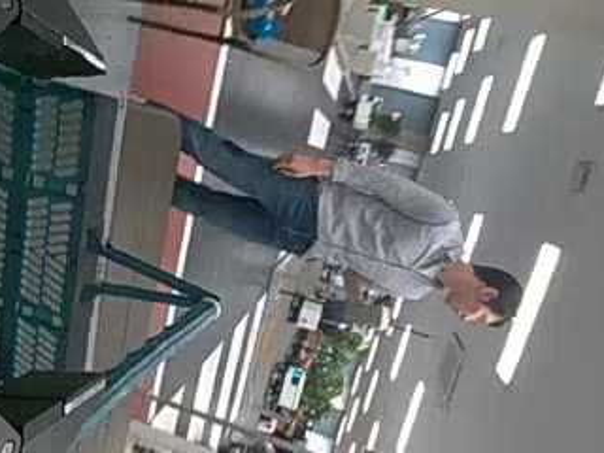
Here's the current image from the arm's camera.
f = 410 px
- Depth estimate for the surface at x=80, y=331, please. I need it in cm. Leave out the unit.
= 35.3
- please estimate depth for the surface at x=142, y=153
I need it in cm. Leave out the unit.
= 66.1
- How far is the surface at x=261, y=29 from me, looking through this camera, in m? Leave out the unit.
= 1.796
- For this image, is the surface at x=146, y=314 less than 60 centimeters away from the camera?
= no
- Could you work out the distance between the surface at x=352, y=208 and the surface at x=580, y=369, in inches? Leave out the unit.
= 81.1
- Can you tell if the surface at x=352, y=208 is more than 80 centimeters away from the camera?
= yes
